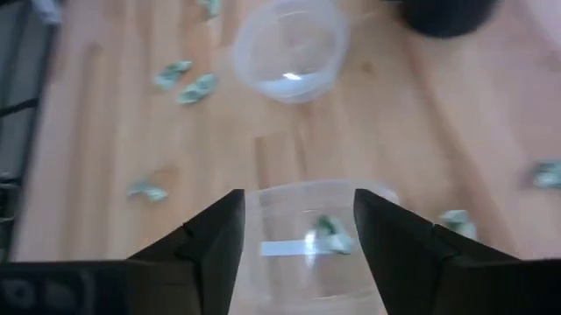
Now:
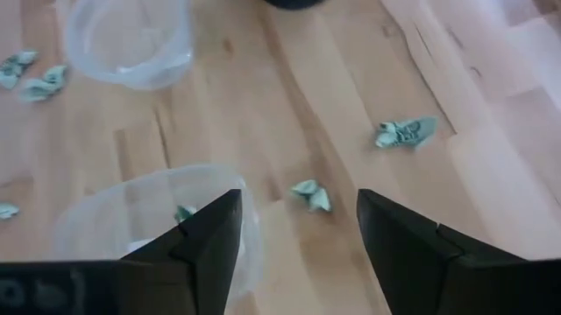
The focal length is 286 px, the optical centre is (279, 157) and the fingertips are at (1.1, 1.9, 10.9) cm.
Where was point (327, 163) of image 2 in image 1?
[473, 196]
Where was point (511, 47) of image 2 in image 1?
out of view
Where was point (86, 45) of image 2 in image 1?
[247, 59]
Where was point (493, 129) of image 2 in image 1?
out of view
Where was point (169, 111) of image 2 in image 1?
[307, 125]
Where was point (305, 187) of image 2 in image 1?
[457, 217]
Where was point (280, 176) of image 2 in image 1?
[419, 201]
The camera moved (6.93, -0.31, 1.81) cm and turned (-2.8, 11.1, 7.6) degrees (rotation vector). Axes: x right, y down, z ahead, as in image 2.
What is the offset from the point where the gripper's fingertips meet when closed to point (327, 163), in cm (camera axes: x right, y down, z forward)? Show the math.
Same point in image 1: (473, 196)
Lens distortion: small
Corrected for the turn = (473, 196) rotated by (2.8, -11.1, -7.6) degrees = (402, 159)
Disparity in x = 402 - 327 = 75 px
Pixels from centre = 402 - 279 = 123 px
Depth = (focal length * move right - pixels from centre * move ahead) / disparity = (286 * 6.93 - 123 * 1.81) / 75 = (1981.98 - 222.63) / 75 = 1759.35 / 75 = 23.5 cm
Right of the camera = (x - centre x) * depth / focal length = (327 - 279) * 23.5 / 286 = 3.9 cm
Down from the camera = (y - centre y) * depth / focal length = (163 - 157) * 23.5 / 286 = 0.5 cm
Offset = (right, down, depth) - fingertips = (3.9, 0.5, 23.5) - (1.1, 1.9, 10.9) = (2.8, -1.4, 12.6) cm
If I closed now, would that point be between the fingertips? no
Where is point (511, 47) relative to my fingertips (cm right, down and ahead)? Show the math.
Same point in image 1: out of view, so can't triangulate
Depth ~ 22.9 cm
Right of the camera ~ 18.9 cm
Down from the camera ~ -8.9 cm
Offset = (right, down, depth) - fingertips = (18.9, -8.9, 22.9) - (1.1, 1.9, 10.9) = (17.8, -10.8, 12.0) cm
If I closed now, would that point be between the fingertips? no
